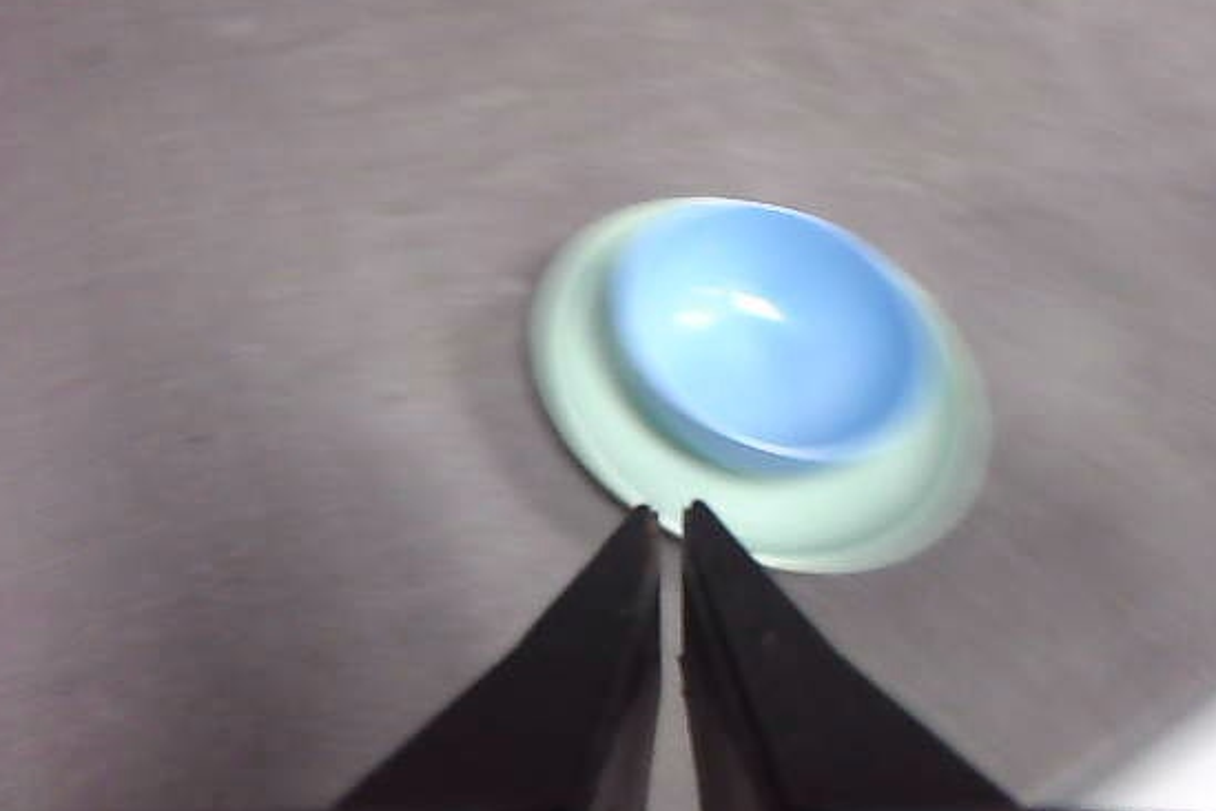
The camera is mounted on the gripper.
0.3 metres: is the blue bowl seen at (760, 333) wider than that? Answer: no
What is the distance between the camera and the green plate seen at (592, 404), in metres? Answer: 0.444 metres
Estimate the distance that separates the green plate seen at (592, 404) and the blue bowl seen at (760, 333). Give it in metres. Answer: 0.092 metres
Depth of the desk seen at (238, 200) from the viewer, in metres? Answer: 0.479 metres
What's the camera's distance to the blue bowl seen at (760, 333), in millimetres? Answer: 482 millimetres
